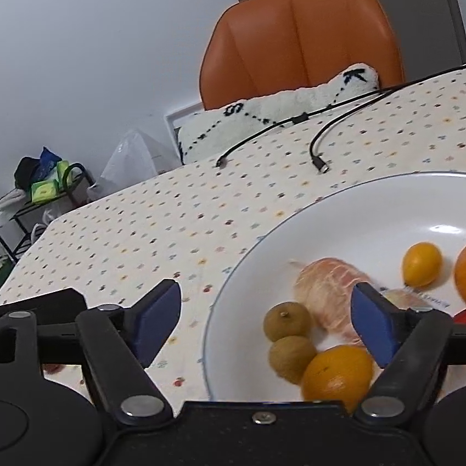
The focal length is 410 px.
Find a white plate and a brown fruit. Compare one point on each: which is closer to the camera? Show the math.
White plate: at (366, 225), depth ≈ 27.2 cm
Brown fruit: at (286, 319), depth ≈ 21.8 cm
Depths: 21.8 < 27.2
Closer to the camera: brown fruit
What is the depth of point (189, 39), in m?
1.635
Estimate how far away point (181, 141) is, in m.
0.942
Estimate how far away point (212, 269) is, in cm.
33.5
